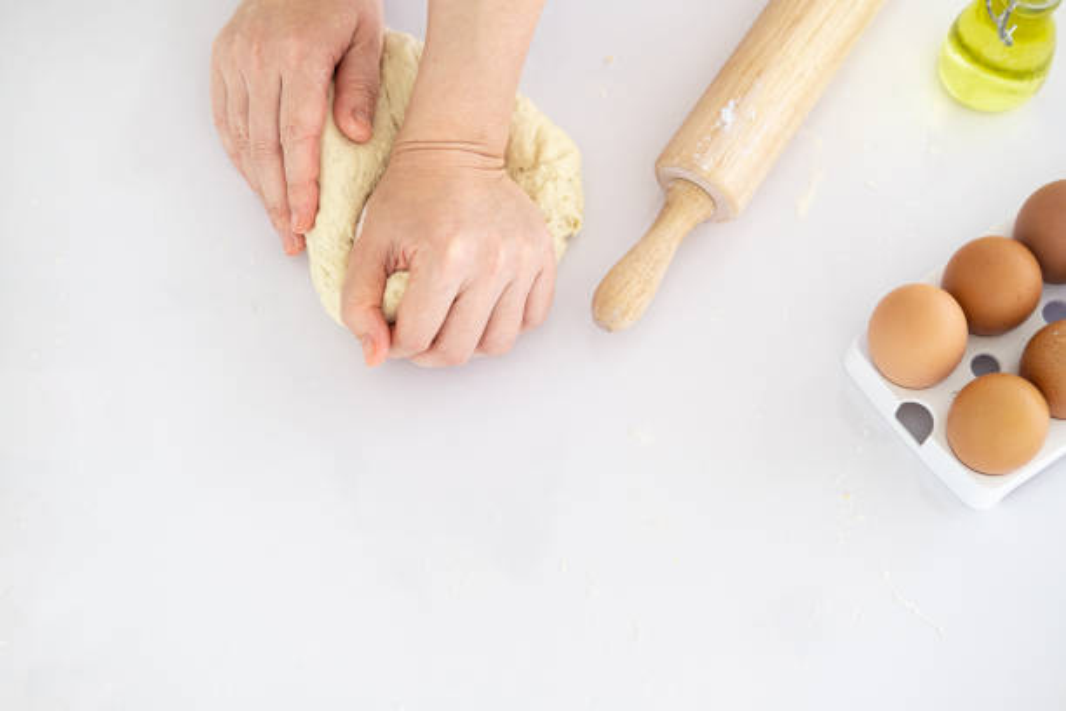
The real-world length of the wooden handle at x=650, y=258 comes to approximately 9.4 cm.
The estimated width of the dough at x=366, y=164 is 16.5 cm.
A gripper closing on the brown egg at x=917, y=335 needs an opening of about 5.1 cm.
